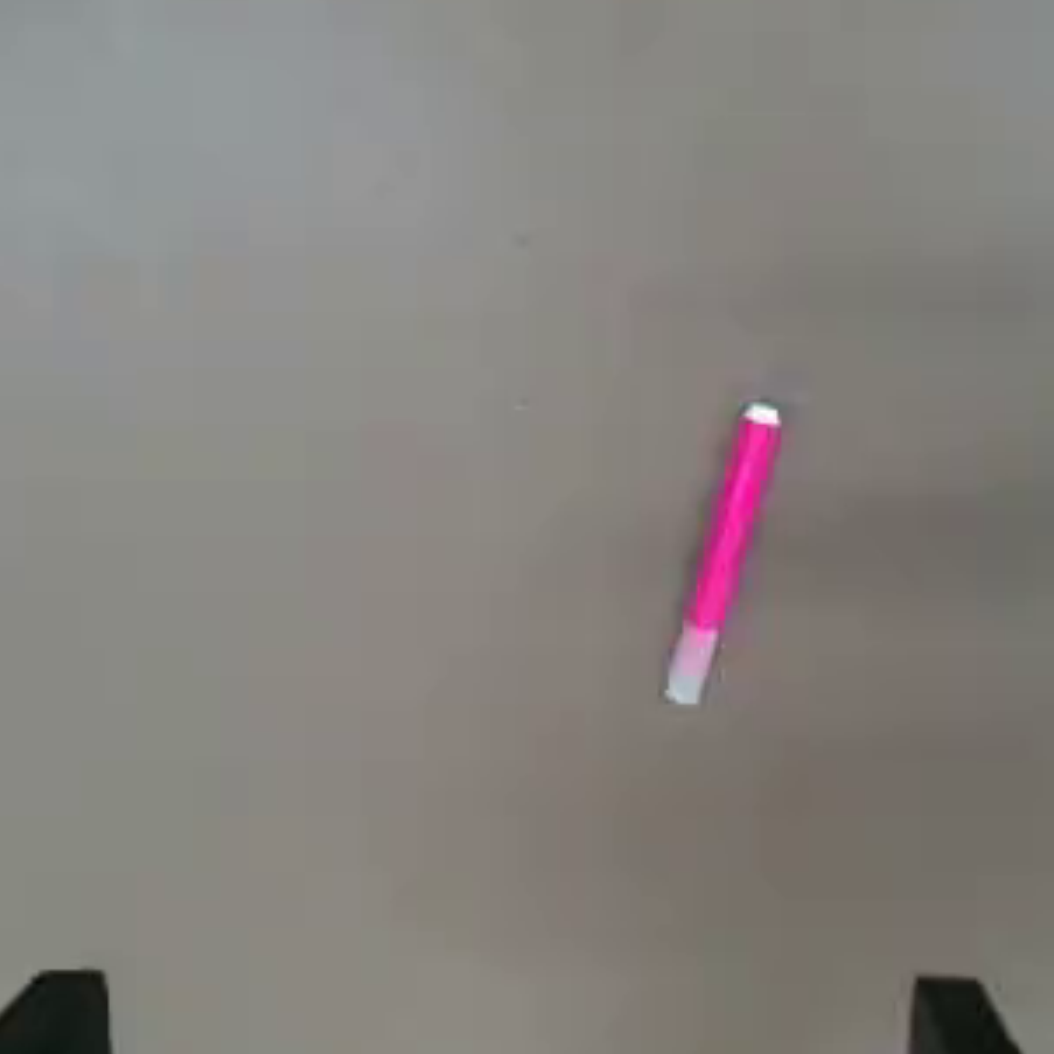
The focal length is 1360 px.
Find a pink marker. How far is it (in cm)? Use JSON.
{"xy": [761, 428], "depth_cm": 56.1}
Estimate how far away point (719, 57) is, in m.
0.532
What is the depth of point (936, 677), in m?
0.597
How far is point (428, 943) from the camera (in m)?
0.627
